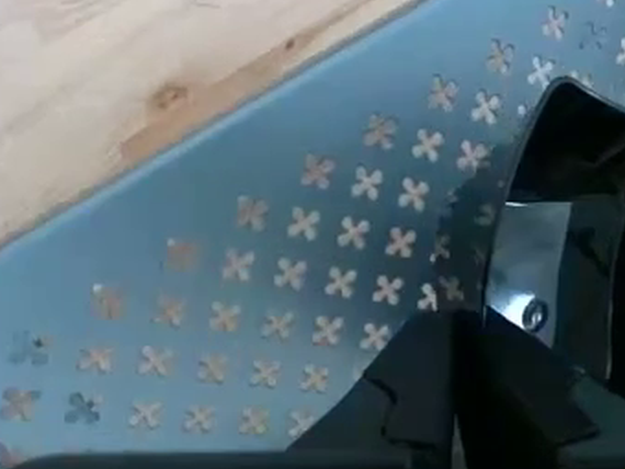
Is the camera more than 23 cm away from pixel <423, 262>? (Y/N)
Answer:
N
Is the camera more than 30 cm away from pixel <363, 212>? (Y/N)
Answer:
N
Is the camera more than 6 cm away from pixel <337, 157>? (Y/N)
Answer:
Y
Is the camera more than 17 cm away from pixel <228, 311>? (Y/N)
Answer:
N
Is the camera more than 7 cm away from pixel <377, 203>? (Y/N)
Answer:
Y
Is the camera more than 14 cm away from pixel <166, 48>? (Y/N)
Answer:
Y
